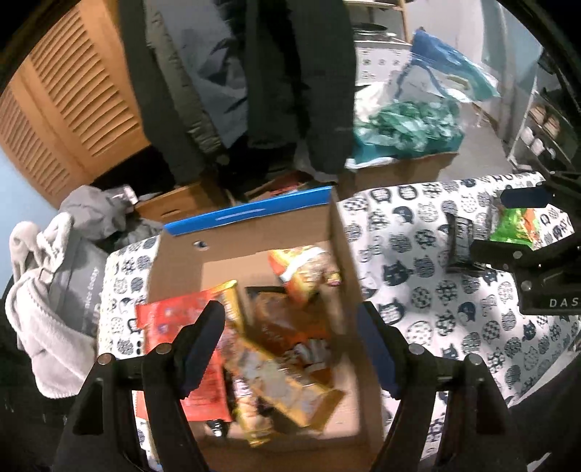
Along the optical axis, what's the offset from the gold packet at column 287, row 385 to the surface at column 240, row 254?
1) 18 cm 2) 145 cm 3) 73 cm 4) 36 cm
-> 1) 18 cm
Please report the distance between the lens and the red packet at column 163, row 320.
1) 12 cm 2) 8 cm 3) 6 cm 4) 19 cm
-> 4) 19 cm
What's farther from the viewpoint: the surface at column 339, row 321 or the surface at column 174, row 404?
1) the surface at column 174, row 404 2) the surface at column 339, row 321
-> 2) the surface at column 339, row 321
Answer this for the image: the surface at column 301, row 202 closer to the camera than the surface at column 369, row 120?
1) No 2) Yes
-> 2) Yes
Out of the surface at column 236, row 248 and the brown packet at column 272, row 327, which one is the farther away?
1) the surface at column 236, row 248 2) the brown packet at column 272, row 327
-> 1) the surface at column 236, row 248
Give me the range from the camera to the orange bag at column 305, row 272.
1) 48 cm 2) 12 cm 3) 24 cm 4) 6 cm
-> 3) 24 cm
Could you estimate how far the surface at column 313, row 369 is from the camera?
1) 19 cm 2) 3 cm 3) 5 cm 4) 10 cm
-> 1) 19 cm
